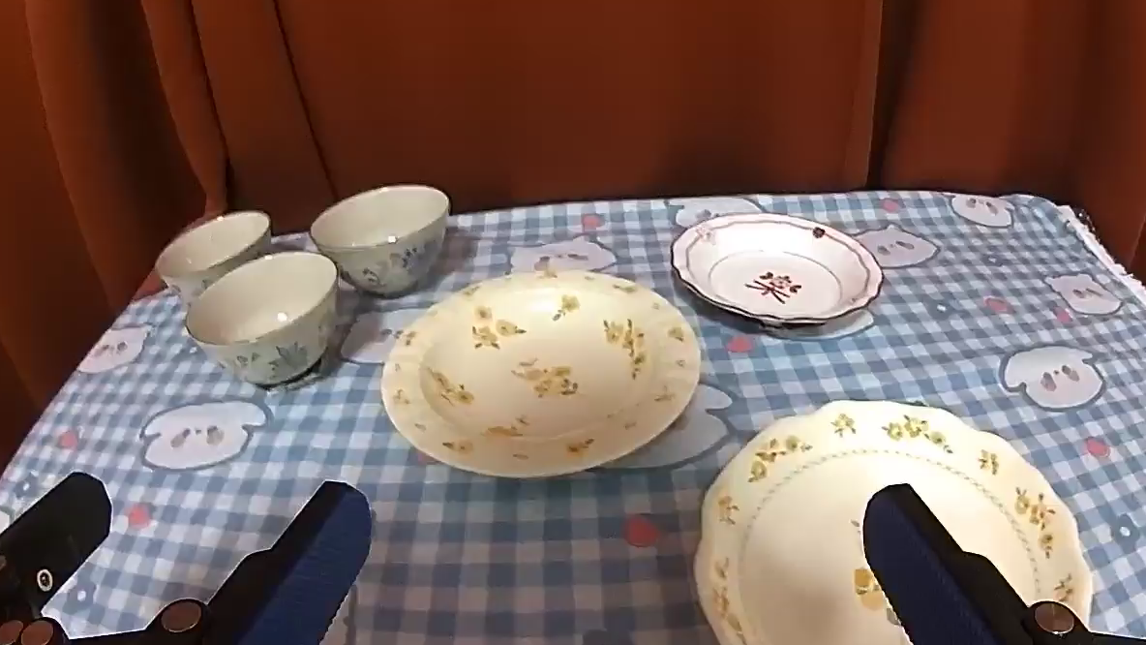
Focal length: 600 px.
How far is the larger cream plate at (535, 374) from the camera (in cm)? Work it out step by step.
Real size ≈ 20.3 cm
Edge pixels: (384, 373), (699, 373)
Size in the image = 699 − 384 = 315 px
Depth = focal length × real size / size in the image = 600 × 20.3 / 315 = 38.7 cm
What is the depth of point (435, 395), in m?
0.366
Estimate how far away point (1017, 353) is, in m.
0.418
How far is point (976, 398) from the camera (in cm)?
37.9
